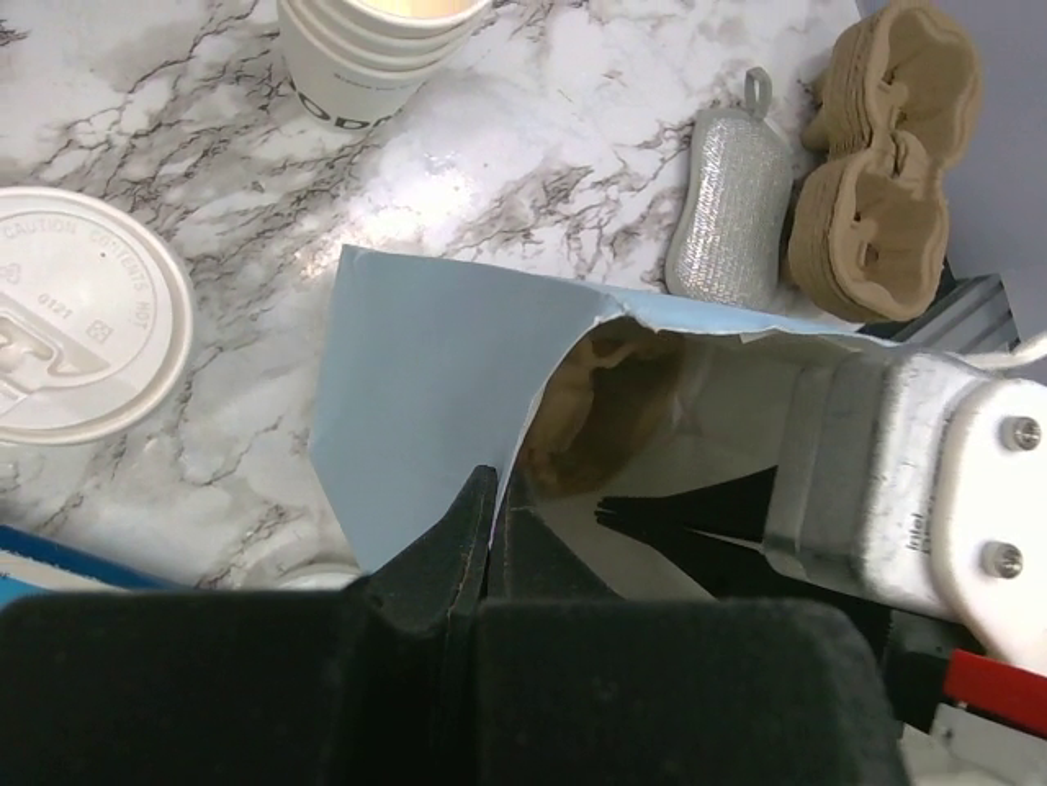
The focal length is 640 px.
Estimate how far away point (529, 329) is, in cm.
14.5
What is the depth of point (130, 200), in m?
0.321
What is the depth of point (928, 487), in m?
0.095
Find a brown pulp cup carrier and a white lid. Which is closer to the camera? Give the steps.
Brown pulp cup carrier: at (900, 85), depth ~ 47.7 cm
White lid: at (95, 295), depth ~ 21.9 cm
Comparison: 21.9 < 47.7
Answer: white lid
